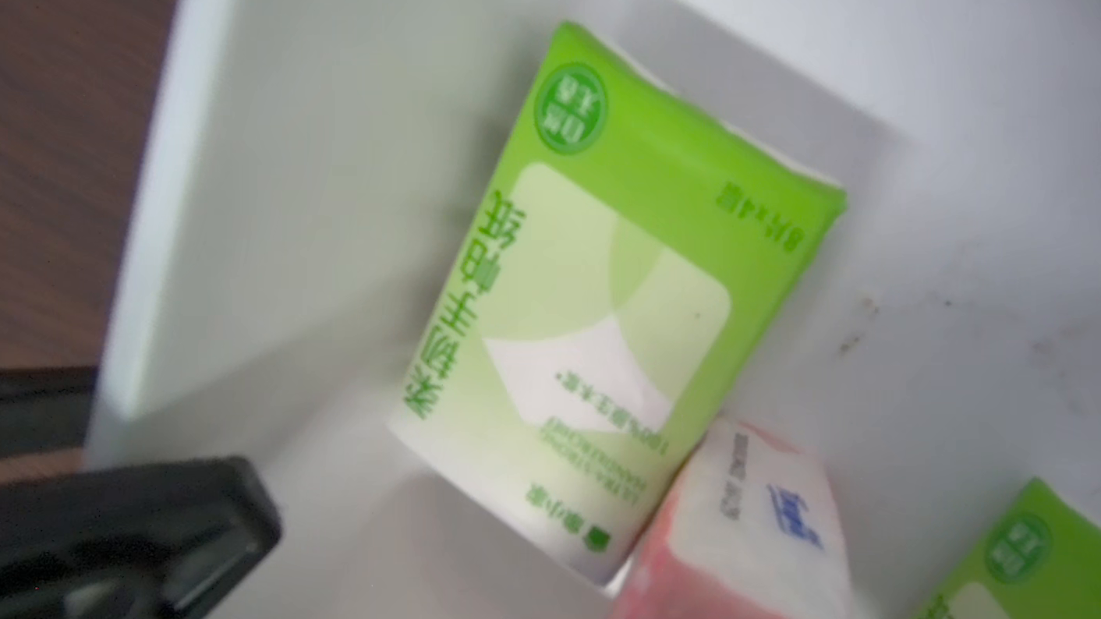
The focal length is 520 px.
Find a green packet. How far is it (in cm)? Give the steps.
Location: (645, 233)
Edge pixels: (467, 493), (704, 113)
Span in pixels = sqrt((704 - 467)**2 + (493 - 113)**2) = 448 px
True span ~ 7.4 cm
Distance = focal length * true span / span in pixels = 520 * 7.4 / 448 = 8.6 cm
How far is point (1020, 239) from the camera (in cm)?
9.8
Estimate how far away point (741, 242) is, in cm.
8.3
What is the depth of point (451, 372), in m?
0.097
